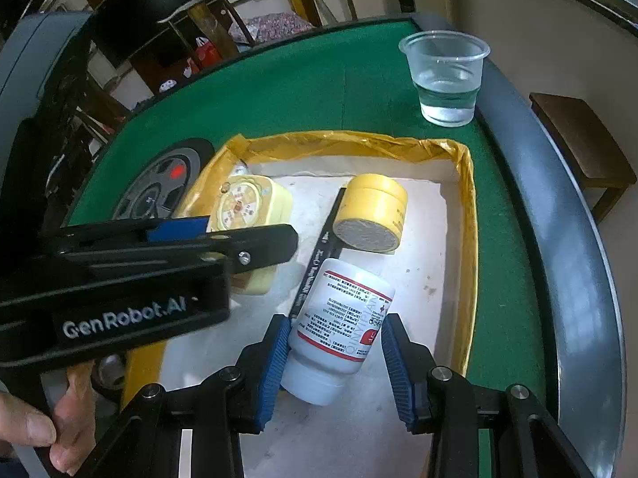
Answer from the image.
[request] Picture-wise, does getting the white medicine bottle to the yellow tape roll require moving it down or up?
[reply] up
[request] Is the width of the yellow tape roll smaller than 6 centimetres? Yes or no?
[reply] yes
